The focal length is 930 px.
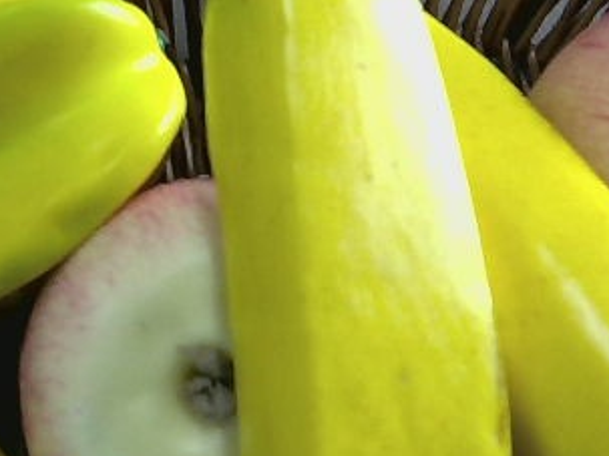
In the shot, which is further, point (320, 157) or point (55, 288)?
point (55, 288)

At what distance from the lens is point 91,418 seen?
15.6 centimetres

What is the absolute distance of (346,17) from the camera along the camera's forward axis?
0.14 m

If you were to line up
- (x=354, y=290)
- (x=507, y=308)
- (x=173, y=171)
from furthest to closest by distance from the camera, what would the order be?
(x=173, y=171)
(x=507, y=308)
(x=354, y=290)

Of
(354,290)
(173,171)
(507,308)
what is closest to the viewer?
(354,290)

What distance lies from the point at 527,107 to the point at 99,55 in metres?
0.08

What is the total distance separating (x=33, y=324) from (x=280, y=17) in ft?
0.24

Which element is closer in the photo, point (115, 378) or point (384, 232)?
point (384, 232)

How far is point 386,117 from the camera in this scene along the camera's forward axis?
0.456 feet

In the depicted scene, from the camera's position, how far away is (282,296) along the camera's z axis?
134 millimetres

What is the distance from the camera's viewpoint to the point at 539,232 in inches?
6.23

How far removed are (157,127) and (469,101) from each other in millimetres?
59

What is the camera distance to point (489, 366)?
0.14m

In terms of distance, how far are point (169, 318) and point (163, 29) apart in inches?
3.74

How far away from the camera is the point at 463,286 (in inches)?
5.52

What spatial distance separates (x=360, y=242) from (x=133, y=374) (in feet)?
0.16

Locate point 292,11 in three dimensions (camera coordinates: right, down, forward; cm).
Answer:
(-0.2, -3.3, 14.0)

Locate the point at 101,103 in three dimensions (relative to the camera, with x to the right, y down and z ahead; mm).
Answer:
(-38, -24, 173)

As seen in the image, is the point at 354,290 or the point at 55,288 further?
the point at 55,288

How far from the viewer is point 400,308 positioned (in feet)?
0.44

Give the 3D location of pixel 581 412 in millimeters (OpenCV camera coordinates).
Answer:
(43, 29, 149)

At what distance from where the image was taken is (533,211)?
0.16m
